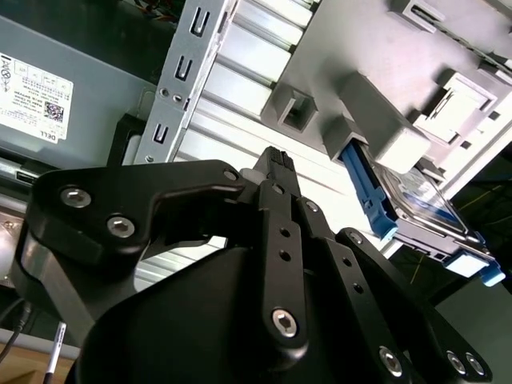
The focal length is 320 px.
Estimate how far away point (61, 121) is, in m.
0.181
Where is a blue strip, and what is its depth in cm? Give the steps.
Position in the image: (370, 196)
Edges: (357, 197), (380, 186)
Apparent span = √((380 − 357)² + (197 − 186)²) = 25 px
True span ≈ 2.1 cm
Distance = focal length × true span / apparent span = 320 × 2.1 / 25 = 26.9 cm
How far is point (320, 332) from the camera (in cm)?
7.5
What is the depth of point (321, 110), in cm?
33.6
